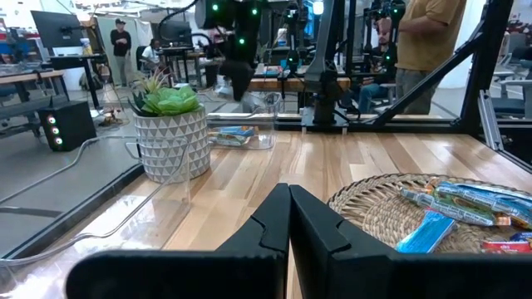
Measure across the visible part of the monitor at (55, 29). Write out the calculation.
Physical size ≈ 58.5 cm
Opposite edges: (37, 29), (81, 29)
Size in the image = 81 - 37 = 44 px
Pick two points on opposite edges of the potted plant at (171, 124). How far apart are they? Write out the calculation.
Physical size ≈ 12.4 cm
Opposite edges: (137, 133), (205, 117)
Size in the image = √((205 - 137)² + (133 - 117)²) = 70 px
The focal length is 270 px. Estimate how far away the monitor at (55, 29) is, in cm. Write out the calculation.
Depth = focal length × physical size / size in the image = 270 × 58.5 / 44 = 359.0 cm
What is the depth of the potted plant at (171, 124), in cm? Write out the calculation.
Depth = focal length × physical size / size in the image = 270 × 12.4 / 70 = 47.8 cm
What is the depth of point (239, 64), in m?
0.535
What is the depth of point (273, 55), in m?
3.298
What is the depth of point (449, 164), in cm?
53.1
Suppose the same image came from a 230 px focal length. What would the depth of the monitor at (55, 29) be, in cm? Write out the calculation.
Depth = focal length × physical size / size in the image = 230 × 58.5 / 44 = 305.8 cm
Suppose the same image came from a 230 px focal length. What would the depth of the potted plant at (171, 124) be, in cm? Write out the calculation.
Depth = focal length × physical size / size in the image = 230 × 12.4 / 70 = 40.7 cm
